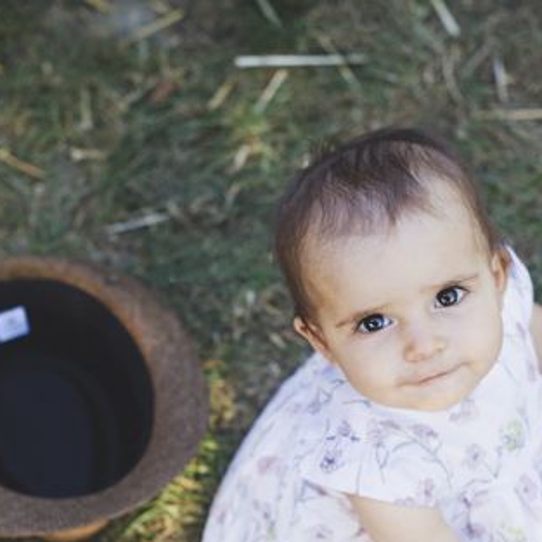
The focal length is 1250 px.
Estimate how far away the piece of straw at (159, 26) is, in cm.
265.8
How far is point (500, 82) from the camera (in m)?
2.57
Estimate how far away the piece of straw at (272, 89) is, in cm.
256.8
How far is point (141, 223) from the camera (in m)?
2.47
